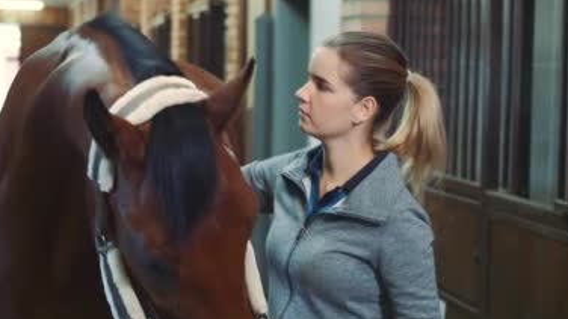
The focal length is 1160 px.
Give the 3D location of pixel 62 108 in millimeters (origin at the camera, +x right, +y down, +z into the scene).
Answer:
(-409, -95, 2138)

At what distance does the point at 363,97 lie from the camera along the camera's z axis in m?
2.20

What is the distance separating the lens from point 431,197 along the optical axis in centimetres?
434

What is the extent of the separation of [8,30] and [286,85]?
3213cm

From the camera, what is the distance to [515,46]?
3.66 meters

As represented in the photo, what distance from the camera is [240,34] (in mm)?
7452

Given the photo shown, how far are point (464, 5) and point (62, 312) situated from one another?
2400 millimetres

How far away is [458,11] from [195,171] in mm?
2667

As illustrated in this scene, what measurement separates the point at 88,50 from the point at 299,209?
51cm

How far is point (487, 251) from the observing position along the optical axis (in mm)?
3830

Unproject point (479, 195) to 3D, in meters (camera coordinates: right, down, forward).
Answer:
(0.66, 0.12, 3.91)

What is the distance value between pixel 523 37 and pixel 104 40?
5.89 ft

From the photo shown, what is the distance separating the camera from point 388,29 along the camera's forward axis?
4.79m

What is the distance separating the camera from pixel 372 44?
2222 millimetres

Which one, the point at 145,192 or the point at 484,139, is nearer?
the point at 145,192

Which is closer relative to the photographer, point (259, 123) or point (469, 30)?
point (469, 30)

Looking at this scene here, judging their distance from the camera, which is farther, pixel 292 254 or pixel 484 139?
pixel 484 139

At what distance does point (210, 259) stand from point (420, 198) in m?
0.75

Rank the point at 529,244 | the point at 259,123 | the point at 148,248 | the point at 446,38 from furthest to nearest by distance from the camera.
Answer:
1. the point at 259,123
2. the point at 446,38
3. the point at 529,244
4. the point at 148,248

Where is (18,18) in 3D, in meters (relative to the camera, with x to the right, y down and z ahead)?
(-6.52, -3.46, 28.44)

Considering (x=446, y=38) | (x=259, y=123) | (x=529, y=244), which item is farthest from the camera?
(x=259, y=123)

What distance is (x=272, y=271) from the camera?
90.0 inches

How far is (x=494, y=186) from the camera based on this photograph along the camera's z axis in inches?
153
